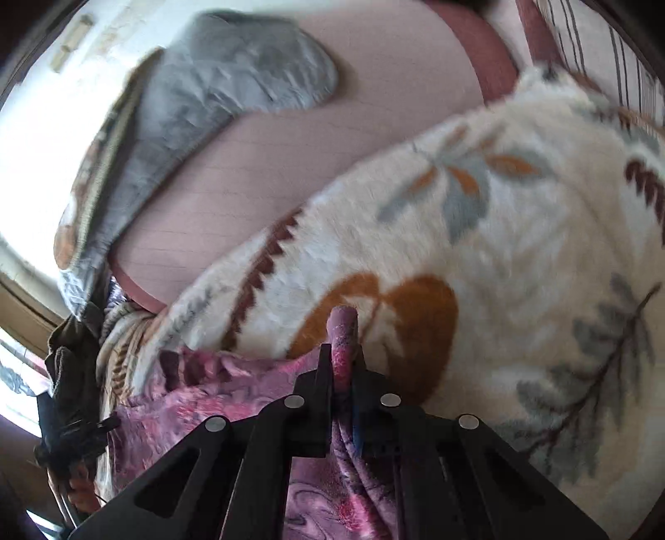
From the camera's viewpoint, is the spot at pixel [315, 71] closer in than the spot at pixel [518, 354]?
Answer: no
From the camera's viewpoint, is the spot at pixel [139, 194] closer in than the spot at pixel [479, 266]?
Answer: no
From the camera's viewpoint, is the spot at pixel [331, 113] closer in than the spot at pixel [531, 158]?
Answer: no
